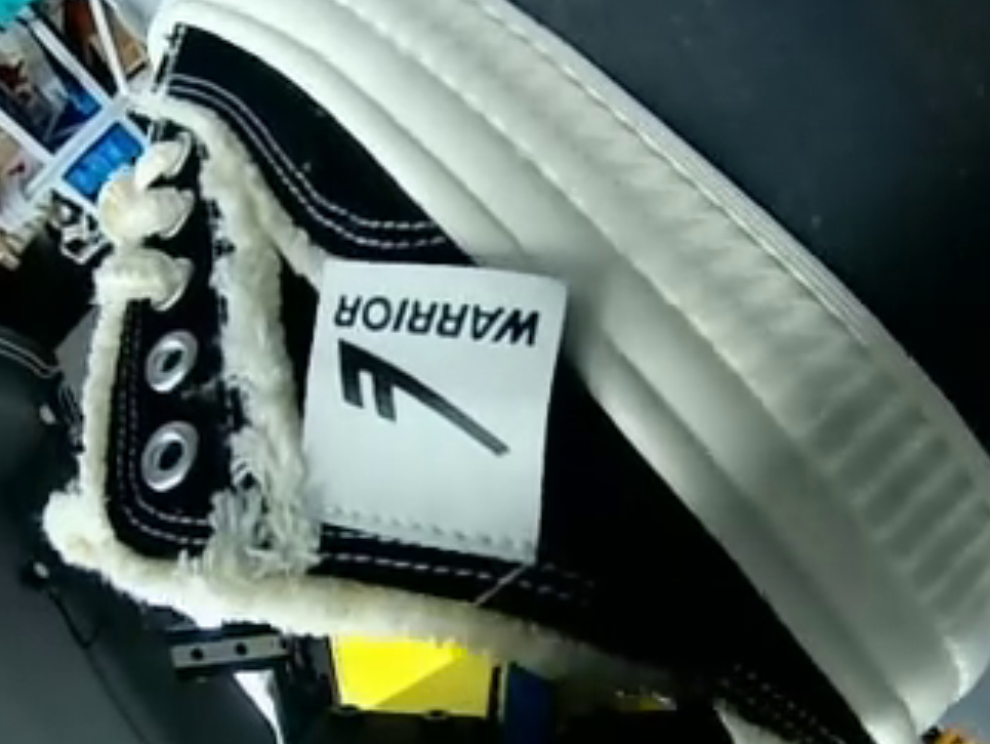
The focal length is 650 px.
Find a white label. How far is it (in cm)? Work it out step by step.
Location: (428, 355)
Edges: (412, 542), (445, 267)
Apparent span = sqrt((445 - 412)**2 + (542 - 267)**2) = 277 px
Real span ~ 3.5 cm
Distance from the camera = focal length * real span / apparent span = 650 * 3.5 / 277 = 8.2 cm
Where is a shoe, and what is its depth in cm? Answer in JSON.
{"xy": [785, 539], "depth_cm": 7.4}
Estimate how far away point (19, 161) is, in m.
1.738
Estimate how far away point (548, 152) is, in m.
0.085
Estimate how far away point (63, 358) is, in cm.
274.2
